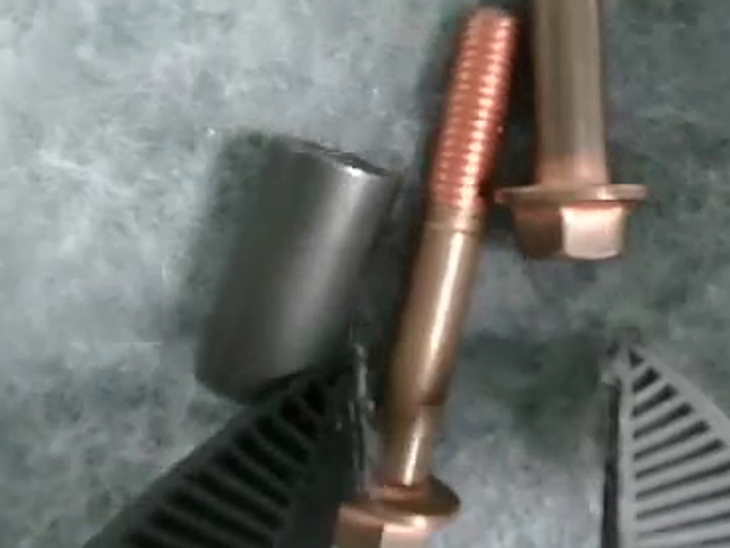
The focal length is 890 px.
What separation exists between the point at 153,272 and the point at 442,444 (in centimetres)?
4.8

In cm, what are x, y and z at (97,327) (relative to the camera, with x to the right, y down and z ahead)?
(-3.8, 0.8, 13.0)

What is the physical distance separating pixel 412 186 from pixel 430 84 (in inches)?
0.57

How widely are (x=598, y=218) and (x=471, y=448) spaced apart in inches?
1.55

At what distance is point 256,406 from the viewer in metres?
0.115

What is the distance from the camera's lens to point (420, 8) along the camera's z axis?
0.398 ft

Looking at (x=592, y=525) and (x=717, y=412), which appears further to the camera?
(x=592, y=525)

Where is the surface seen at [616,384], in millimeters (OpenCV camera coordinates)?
(34, 15, 119)

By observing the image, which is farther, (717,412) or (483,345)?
(483,345)

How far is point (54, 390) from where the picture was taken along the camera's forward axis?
13.2cm

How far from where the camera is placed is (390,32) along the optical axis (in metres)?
0.122

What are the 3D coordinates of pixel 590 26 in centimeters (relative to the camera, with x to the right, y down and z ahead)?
(3.0, -3.2, 11.5)

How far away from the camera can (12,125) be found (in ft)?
0.418

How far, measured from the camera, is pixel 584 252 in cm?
11.3

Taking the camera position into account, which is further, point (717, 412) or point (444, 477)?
point (444, 477)

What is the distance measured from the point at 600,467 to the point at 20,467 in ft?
0.276

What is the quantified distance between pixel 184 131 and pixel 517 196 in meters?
0.047

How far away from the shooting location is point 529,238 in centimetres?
11.7

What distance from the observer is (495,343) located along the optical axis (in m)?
0.127

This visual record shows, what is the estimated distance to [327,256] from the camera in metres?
0.120

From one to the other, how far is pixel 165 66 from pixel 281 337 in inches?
1.62
